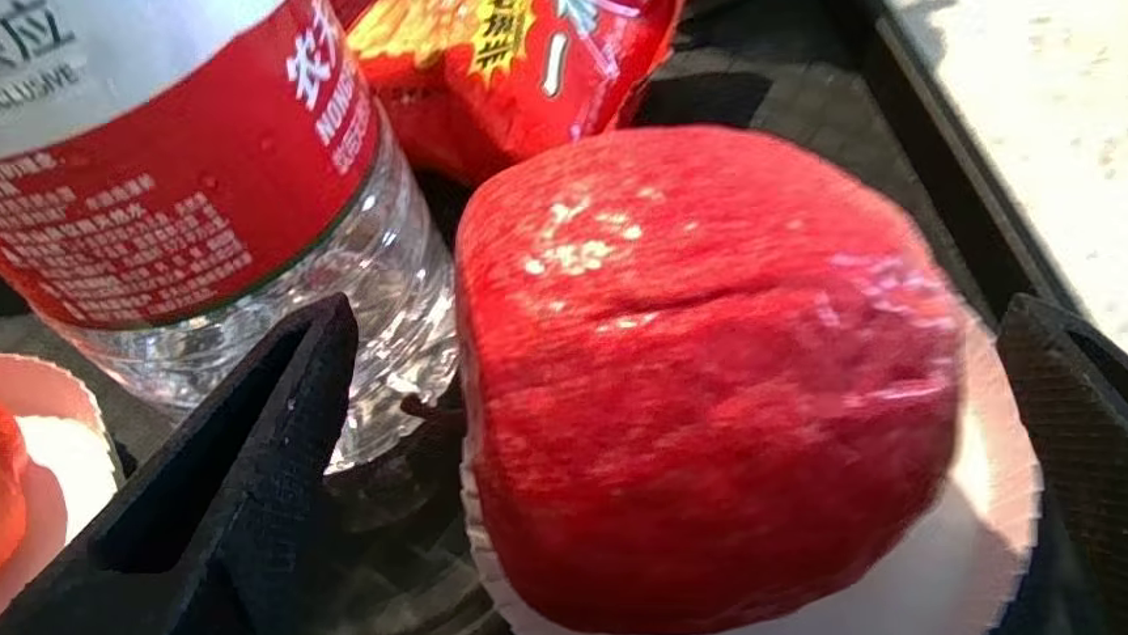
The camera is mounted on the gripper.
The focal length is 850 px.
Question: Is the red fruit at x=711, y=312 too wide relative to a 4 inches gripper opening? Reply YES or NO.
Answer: NO

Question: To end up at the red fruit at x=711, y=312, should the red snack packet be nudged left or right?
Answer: right

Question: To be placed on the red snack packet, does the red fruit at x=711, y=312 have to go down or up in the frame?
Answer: up

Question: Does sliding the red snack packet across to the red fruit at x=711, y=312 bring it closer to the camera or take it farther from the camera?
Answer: closer

